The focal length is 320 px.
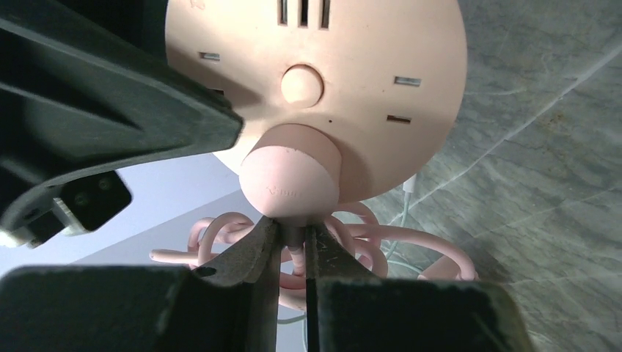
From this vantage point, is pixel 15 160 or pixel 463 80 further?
pixel 15 160

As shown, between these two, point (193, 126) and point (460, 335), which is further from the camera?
point (193, 126)

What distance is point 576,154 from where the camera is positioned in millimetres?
134

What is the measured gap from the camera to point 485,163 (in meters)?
0.18

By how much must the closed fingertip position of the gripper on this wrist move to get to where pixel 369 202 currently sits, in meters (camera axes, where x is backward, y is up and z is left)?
(-0.192, -0.009, -0.070)

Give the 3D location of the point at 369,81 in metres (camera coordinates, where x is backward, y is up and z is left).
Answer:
(-0.097, 0.030, -0.018)

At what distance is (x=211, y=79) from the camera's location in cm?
10.9

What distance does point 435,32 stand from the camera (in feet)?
0.28

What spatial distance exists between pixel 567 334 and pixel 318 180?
0.18 m

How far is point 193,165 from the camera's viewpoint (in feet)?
2.29

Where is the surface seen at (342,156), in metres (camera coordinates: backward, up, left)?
(-0.116, 0.008, -0.012)

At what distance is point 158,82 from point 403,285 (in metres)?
0.09

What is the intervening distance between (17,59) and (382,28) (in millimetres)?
111

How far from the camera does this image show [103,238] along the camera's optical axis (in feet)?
2.29

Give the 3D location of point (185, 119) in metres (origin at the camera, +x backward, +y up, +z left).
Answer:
(-0.102, 0.019, 0.040)

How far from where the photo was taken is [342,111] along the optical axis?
0.10 meters

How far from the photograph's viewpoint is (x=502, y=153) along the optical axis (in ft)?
0.55

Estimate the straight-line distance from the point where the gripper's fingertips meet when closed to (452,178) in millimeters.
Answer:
119

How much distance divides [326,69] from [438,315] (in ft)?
0.27

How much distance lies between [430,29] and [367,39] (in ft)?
0.06

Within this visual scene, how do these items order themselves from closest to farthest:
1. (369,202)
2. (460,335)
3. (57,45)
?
(460,335), (57,45), (369,202)

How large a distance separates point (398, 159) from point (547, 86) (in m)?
0.08

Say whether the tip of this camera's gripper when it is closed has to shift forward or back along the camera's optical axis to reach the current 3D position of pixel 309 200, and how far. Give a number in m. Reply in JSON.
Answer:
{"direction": "back", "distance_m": 0.037}

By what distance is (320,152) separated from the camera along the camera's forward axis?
10.4 centimetres

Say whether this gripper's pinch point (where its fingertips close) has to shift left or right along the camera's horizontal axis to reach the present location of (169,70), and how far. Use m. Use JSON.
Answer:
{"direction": "left", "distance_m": 0.038}

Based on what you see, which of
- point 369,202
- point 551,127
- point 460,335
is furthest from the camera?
point 369,202

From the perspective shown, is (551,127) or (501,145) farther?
(501,145)
